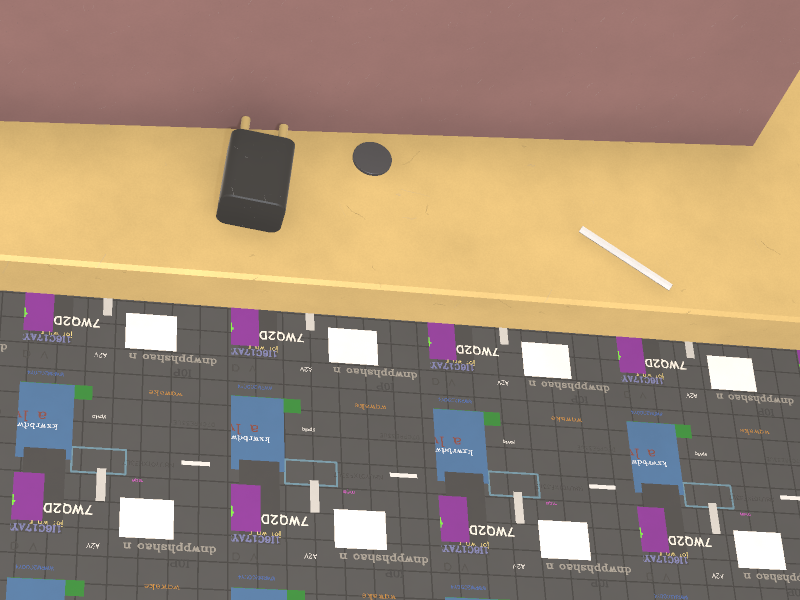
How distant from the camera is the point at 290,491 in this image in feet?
5.560

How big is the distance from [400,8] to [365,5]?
0.056 feet

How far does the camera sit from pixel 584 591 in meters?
1.705

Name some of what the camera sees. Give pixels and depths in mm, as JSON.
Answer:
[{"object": "coin", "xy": [372, 158], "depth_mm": 979}]

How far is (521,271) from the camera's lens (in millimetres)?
965

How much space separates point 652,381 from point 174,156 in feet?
3.153

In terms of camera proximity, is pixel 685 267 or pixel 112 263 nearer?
pixel 112 263

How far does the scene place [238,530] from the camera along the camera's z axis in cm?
166.4

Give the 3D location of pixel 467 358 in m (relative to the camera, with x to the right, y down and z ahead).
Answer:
(0.063, 0.054, 1.808)

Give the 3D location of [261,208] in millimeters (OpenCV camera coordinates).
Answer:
(-66, -44, 928)

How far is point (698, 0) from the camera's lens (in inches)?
36.63

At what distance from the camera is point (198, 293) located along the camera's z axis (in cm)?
93.8

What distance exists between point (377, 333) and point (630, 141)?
31.41 inches

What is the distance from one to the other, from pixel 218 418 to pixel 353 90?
79.9cm

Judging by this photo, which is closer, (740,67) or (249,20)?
(249,20)

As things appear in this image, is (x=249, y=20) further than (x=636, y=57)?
No

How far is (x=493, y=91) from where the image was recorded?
0.973 meters

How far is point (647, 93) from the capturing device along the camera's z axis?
99.0 cm
